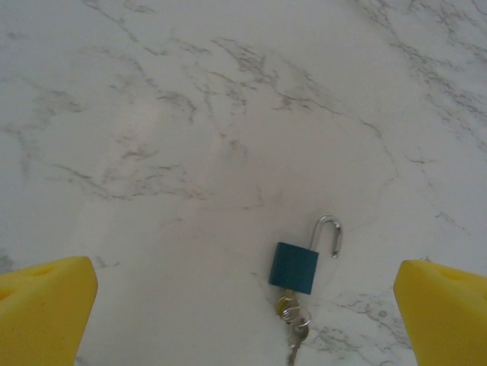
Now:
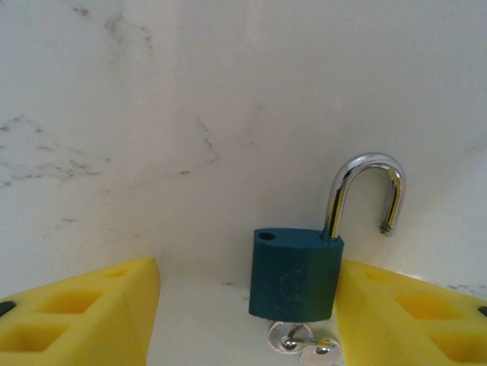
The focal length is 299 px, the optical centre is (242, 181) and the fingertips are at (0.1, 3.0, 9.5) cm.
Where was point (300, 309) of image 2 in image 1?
[297, 281]
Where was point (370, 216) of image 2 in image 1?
[327, 248]
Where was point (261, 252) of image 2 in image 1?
[280, 248]
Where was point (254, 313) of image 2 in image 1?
[274, 284]
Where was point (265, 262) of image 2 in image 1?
[282, 253]
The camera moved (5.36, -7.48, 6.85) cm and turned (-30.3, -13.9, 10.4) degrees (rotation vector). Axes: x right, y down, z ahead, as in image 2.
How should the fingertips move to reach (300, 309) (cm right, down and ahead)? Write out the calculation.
Match in image 1: (297, 281)
Lens distortion: small
With the camera's turn undone = (297, 281) rotated by (30.3, 13.9, -10.4) degrees = (380, 101)
Parallax in y = 101 - 309 = -208 px
Pixels from centre = 101 - 181 = -80 px
Depth = (focal length * move down - pixels from centre * move ahead) / parallax = (299 * (-7.48) - (-80) * 6.85) / (-208) = (-2236.52 - (-548)) / (-208) = -1688.52 / (-208) = 8.1 cm
Right of the camera = (x - centre x) * depth / focal length = (300 - 242) * 8.1 / 299 = 1.6 cm
Down from the camera = (y - centre y) * depth / focal length = (309 - 181) * 8.1 / 299 = 3.5 cm
From the fingertips = (right, down, depth) - fingertips = (1.6, 3.5, 8.1) - (0.1, 3.0, 9.5) = (1.5, 0.5, -1.4) cm
Between the fingers? yes
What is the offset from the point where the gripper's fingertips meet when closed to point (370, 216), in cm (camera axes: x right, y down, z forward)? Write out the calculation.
Match in image 1: (327, 248)
Lens distortion: small
With the camera's turn undone = (327, 248) rotated by (30.3, 13.9, -10.4) degrees = (417, 57)
Parallax in y = 57 - 216 = -159 px
Pixels from centre = 57 - 181 = -124 px
Depth = (focal length * move down - pixels from centre * move ahead) / parallax = (299 * (-7.48) - (-124) * 6.85) / (-159) = (-2236.52 - (-849.4)) / (-159) = -1387.12 / (-159) = 8.7 cm
Right of the camera = (x - centre x) * depth / focal length = (370 - 242) * 8.7 / 299 = 3.7 cm
Down from the camera = (y - centre y) * depth / focal length = (216 - 181) * 8.7 / 299 = 1.0 cm
From the fingertips = (right, down, depth) - fingertips = (3.7, 1.0, 8.7) - (0.1, 3.0, 9.5) = (3.6, -2.0, -0.8) cm
Between the fingers? no
